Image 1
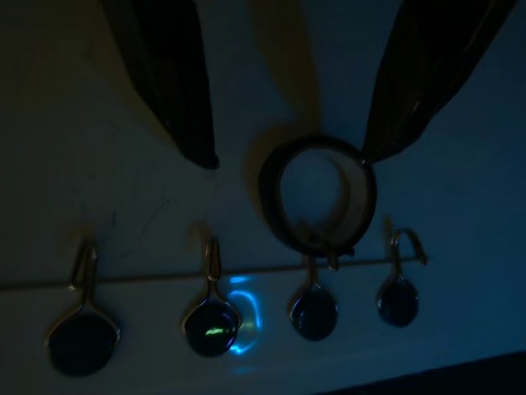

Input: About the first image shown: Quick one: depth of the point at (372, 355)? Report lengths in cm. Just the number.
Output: 13.6
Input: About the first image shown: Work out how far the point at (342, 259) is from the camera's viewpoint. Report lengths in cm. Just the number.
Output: 13.1
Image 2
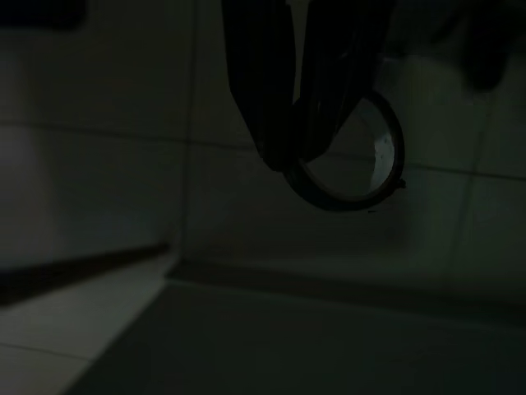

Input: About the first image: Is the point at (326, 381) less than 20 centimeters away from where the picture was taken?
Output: Yes.
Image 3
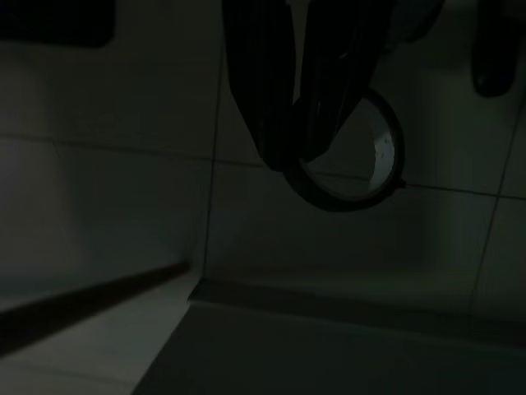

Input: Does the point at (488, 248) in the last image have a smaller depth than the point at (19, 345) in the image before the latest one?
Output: Yes.
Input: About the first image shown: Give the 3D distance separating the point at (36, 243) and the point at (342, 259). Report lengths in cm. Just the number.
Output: 10.6
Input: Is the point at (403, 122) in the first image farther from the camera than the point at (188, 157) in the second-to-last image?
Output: No.
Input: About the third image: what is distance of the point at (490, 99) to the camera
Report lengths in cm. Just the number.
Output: 61.3
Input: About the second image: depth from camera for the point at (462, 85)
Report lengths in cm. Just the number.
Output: 60.4
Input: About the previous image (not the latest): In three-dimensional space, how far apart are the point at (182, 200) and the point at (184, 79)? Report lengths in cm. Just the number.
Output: 26.5
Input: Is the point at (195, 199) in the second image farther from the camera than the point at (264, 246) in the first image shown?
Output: Yes.
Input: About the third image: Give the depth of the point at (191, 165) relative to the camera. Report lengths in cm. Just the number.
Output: 72.0
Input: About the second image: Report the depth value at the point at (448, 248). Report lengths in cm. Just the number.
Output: 68.2
